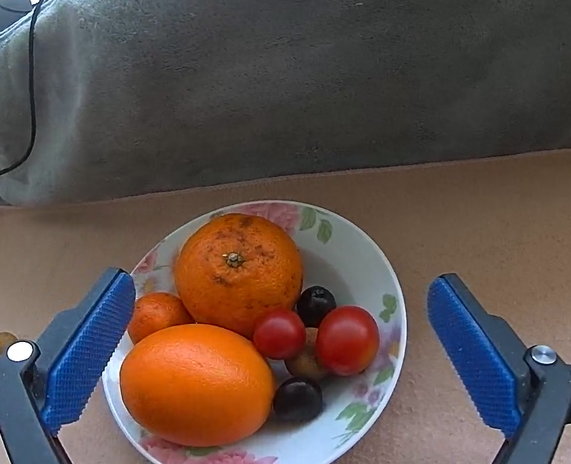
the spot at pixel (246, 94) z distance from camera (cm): 21.5
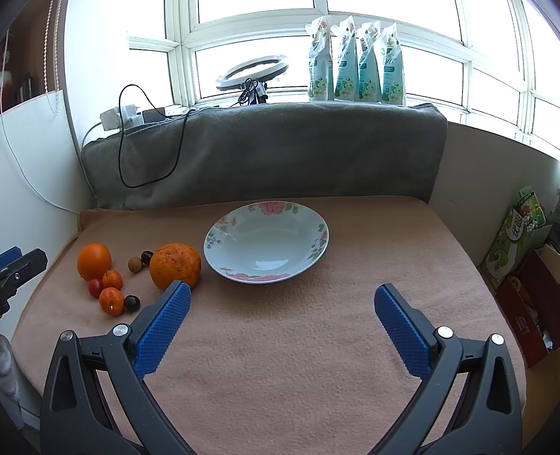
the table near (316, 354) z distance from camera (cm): 19.8
